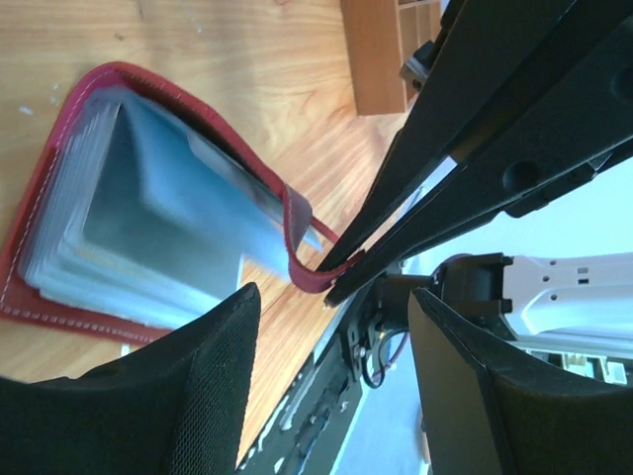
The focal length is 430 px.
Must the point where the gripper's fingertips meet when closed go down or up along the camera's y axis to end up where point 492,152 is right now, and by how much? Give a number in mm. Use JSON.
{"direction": "up", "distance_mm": 43}

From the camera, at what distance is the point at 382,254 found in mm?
139

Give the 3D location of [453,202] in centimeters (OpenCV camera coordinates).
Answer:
(4.0, -1.0, 12.3)

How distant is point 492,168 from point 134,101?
12.0cm

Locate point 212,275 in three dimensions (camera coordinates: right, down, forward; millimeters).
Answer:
(-45, 17, 188)

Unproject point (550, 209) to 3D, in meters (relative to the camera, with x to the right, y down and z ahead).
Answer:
(0.375, -0.045, 0.663)

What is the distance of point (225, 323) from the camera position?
109 millimetres

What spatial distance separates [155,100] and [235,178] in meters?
0.040

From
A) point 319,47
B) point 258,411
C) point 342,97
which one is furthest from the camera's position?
point 342,97

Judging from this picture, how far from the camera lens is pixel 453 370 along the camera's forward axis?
0.299 feet

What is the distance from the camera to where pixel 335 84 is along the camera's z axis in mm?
374

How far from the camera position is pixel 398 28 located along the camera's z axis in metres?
0.370

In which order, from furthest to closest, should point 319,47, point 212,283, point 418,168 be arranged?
point 319,47 > point 212,283 > point 418,168

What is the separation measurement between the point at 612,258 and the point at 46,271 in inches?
15.33

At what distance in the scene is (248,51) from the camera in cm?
25.4

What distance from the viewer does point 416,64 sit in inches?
6.60

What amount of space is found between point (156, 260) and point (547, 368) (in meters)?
0.135

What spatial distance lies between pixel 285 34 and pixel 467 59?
217mm

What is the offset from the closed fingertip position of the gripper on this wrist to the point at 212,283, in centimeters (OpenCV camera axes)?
(-5.2, 0.0, 4.0)

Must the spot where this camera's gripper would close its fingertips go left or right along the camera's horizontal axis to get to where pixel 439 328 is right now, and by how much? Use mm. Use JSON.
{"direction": "right", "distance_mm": 23}

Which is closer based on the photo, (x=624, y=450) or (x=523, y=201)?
(x=624, y=450)

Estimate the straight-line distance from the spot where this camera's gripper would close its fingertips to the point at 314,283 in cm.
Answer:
0.9

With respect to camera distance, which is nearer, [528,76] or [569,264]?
[528,76]

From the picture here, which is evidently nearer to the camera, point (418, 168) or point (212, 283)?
point (418, 168)

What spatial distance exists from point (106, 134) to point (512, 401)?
0.468ft

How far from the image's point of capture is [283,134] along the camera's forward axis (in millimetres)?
294

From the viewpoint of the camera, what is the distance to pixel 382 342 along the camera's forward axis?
1.444 feet
